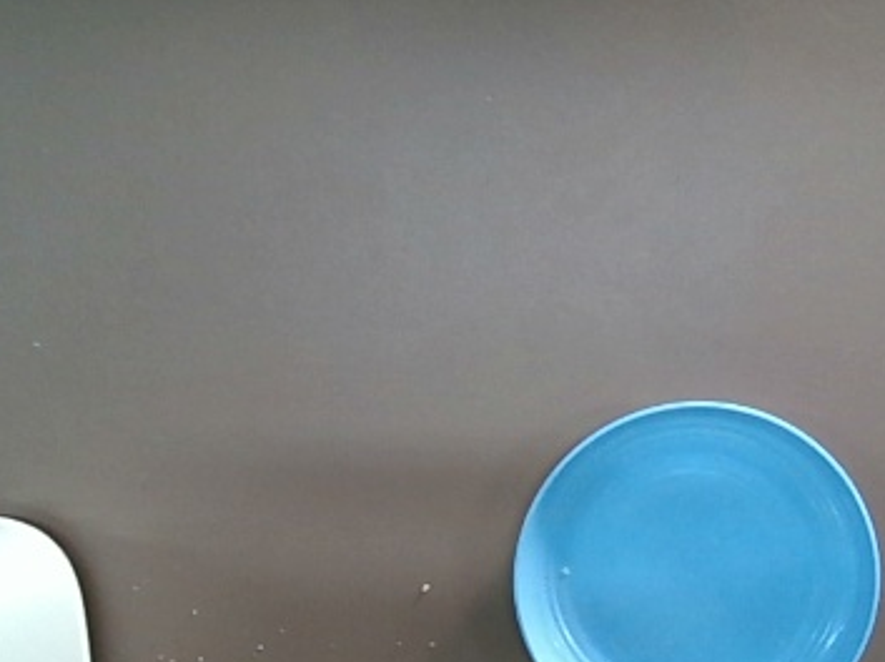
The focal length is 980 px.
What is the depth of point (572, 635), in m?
0.548
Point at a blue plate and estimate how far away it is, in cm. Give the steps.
Pixel: (695, 560)
Edge pixels: (515, 577), (878, 577)
Span in pixels = 878 - 515 = 363 px
Real span ~ 19.7 cm
Distance from the camera = focal length * real span / span in pixels = 980 * 19.7 / 363 = 53.2 cm
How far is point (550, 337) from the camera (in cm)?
53.8
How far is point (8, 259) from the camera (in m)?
0.538
